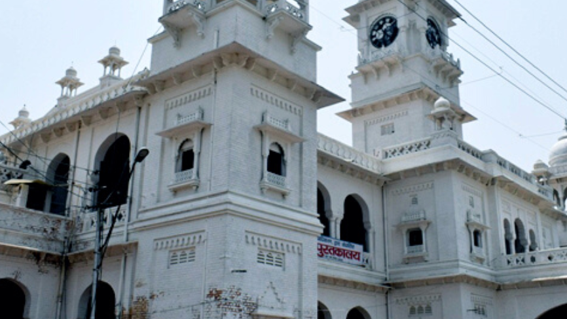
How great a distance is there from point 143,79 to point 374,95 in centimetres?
1577

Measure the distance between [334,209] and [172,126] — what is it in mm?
7808

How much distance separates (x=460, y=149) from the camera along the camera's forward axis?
25.6 metres

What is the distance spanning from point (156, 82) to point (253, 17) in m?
3.64

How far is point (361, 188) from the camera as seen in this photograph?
25810 mm

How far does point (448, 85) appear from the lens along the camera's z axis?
111 ft

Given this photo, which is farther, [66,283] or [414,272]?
[414,272]

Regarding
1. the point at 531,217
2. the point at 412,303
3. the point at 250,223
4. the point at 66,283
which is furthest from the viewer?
the point at 531,217

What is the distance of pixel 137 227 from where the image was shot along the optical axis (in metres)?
19.0

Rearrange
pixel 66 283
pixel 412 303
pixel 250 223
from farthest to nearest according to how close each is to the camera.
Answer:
pixel 412 303 > pixel 66 283 > pixel 250 223

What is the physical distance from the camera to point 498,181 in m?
27.6

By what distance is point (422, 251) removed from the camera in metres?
24.9

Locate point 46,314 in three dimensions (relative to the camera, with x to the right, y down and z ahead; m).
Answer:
(-7.22, 4.74, 19.71)

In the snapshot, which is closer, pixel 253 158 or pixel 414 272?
pixel 253 158

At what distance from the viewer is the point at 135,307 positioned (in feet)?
59.0

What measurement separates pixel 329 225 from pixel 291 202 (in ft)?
17.1

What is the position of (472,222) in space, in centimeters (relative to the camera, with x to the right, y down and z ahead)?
(748, 249, 2505)

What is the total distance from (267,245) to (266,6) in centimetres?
743

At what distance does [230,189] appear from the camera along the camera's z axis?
55.4 feet

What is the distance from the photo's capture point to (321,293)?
2197 centimetres

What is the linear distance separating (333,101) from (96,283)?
9752 mm

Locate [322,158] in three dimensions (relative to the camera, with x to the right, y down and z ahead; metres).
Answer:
(1.44, -0.05, 23.64)

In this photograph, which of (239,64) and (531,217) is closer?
(239,64)
